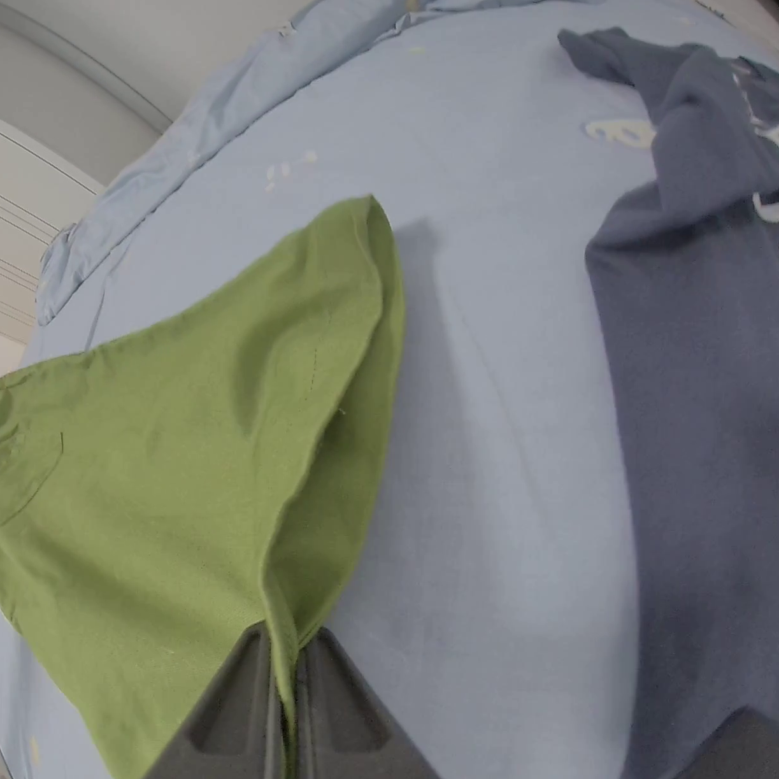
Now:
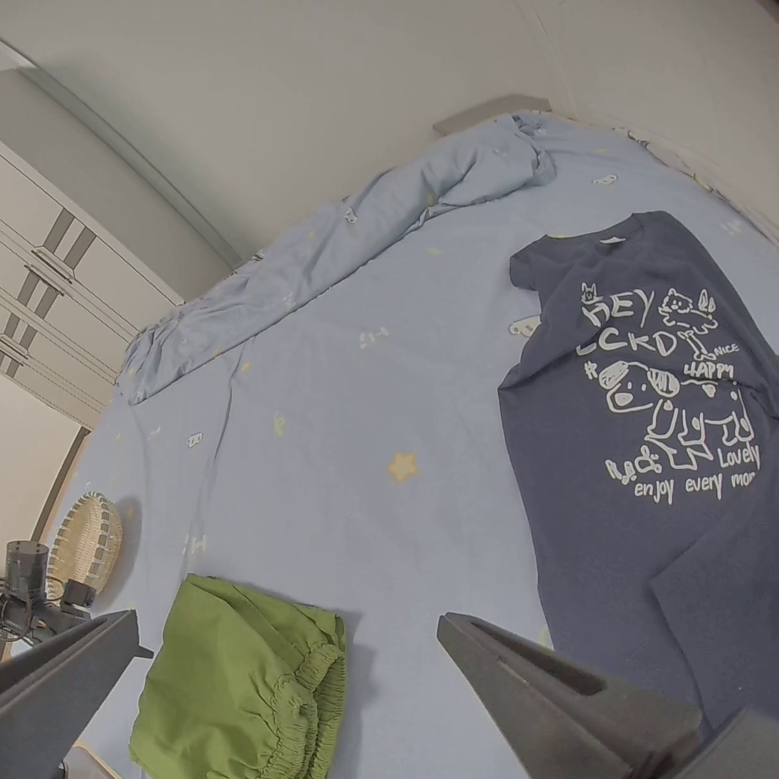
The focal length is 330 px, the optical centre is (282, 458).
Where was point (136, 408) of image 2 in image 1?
[46, 330]
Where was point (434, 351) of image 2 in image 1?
[409, 168]
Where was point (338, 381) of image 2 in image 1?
[218, 253]
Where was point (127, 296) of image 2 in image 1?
[45, 196]
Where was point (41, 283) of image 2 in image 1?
out of view
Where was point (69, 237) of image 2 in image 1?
out of view
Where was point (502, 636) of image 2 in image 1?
on the gripper
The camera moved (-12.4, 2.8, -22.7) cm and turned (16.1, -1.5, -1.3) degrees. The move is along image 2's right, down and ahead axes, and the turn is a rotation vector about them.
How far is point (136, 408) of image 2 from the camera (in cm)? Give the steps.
Same point in image 1: (46, 330)
Lens distortion: too large to triangulate
Estimated depth ~ 106.3 cm
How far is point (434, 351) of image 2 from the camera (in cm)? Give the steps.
Same point in image 1: (409, 168)
Lens distortion: too large to triangulate
Estimated depth ~ 39.8 cm
